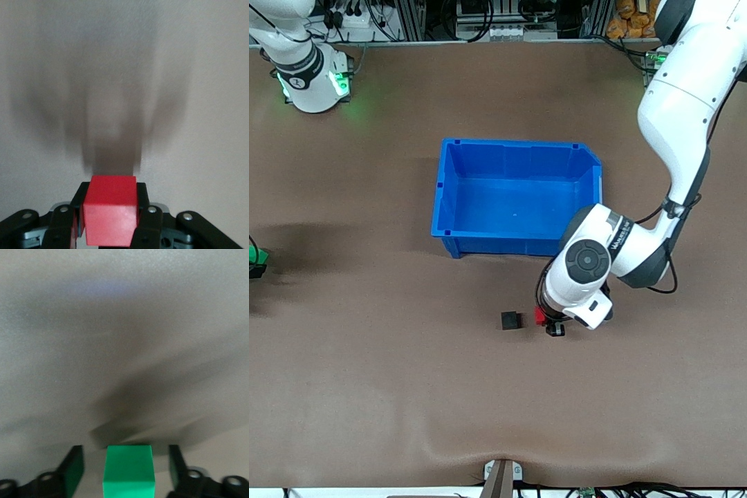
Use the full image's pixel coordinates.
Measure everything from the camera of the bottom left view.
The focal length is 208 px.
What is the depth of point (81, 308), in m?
0.12
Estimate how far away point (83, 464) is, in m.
0.15
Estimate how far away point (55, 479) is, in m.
0.11
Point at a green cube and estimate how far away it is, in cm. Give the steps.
Position in the image: (129, 470)
Endpoints: (104, 475), (154, 475)
Size in the image = 154 - 104 = 50 px
Real size ≈ 3.6 cm
Depth = focal length · real size / size in the image = 208 · 3.6 / 50 = 15.0 cm
